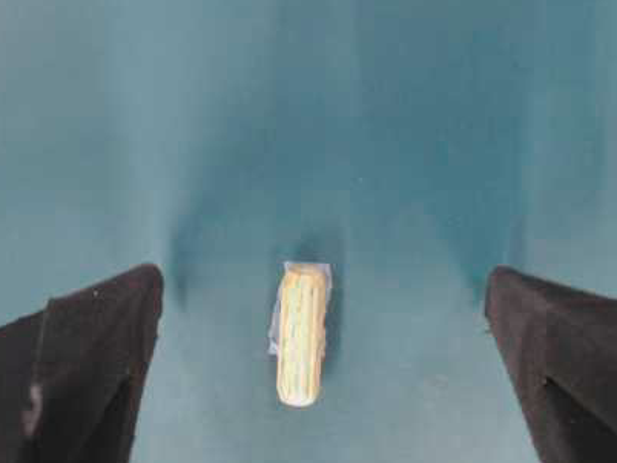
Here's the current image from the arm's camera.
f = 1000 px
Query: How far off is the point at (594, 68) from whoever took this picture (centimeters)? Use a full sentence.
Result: The depth of the point at (594, 68) is 15.4 centimeters.
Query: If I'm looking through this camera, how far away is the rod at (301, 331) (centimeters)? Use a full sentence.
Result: The range from the camera to the rod at (301, 331) is 15.1 centimeters.
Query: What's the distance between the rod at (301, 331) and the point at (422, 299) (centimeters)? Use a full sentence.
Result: The distance separating the rod at (301, 331) and the point at (422, 299) is roughly 2.2 centimeters.
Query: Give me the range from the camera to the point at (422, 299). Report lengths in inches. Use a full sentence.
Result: The point at (422, 299) appears at a camera distance of 6.3 inches.
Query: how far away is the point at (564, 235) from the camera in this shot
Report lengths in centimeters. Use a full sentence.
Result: The camera sees the point at (564, 235) at a depth of 16.0 centimeters.
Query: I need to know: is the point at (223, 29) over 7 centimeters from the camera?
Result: yes
